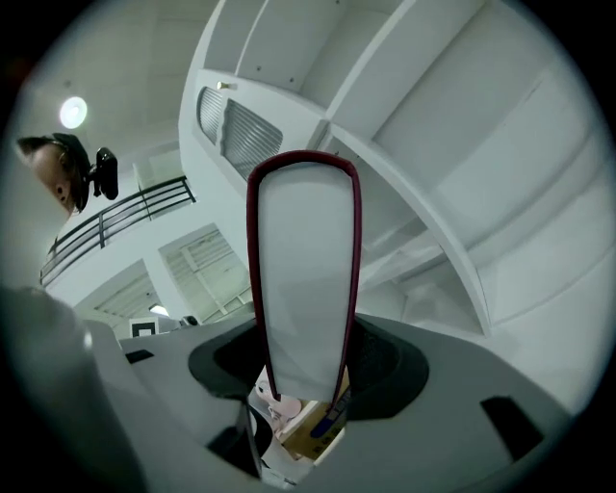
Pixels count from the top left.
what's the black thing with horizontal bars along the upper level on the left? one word railing
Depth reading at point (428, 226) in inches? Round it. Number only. 7
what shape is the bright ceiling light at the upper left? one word round
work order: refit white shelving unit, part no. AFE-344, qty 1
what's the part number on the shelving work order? the part number is AFE-344.
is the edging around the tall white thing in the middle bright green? no, the edging is dark red.
